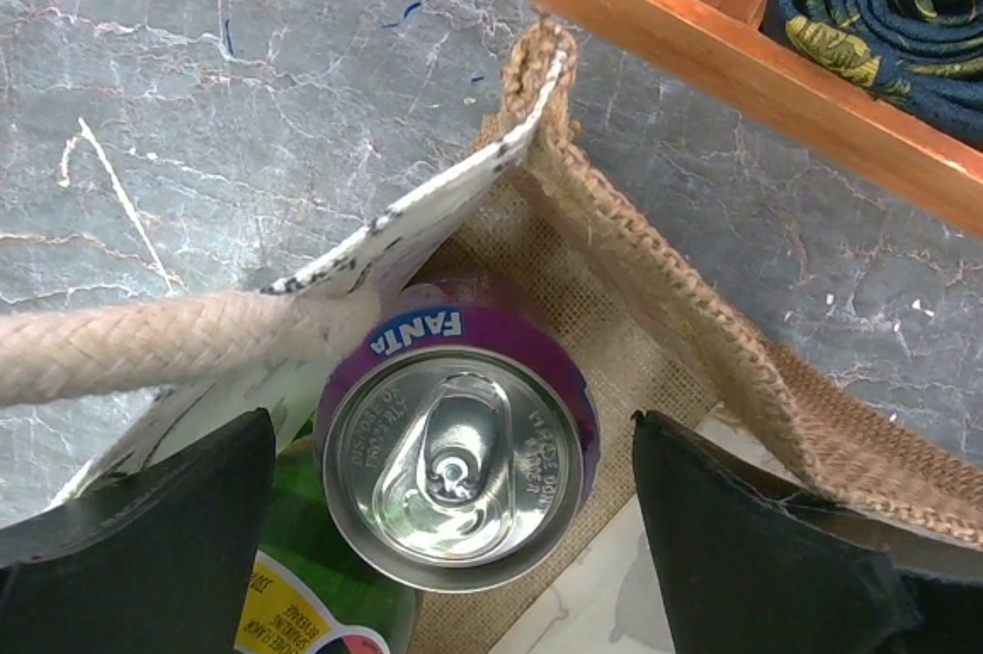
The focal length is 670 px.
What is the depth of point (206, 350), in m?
0.076
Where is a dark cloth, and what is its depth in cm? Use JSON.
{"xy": [914, 38], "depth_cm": 18.2}
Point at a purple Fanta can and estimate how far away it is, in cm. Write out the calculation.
Pixel: (456, 425)
Edges: (362, 556), (549, 336)
Span in pixels = sqrt((549 - 362)^2 + (556 - 336)^2) = 289 px
True span ≈ 6.0 cm
Depth = focal length * true span / span in pixels = 670 * 6.0 / 289 = 13.9 cm
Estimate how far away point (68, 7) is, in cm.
22.4
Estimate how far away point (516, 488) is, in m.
0.135
